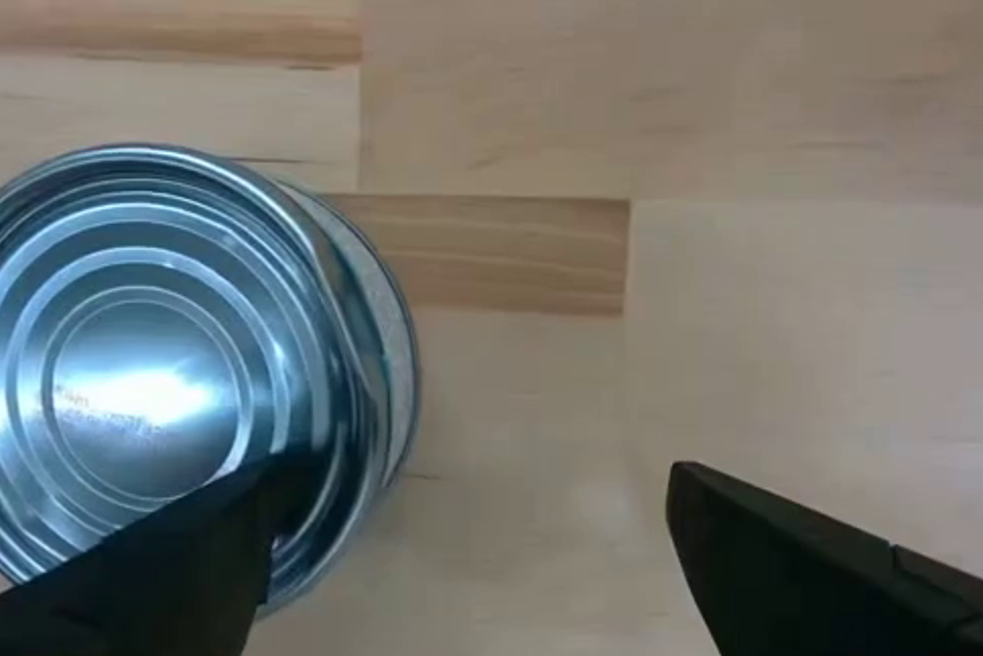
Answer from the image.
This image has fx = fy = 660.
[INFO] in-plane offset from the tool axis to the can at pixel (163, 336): left 5.0 cm, then up 2.5 cm
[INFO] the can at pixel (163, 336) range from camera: 10.3 cm
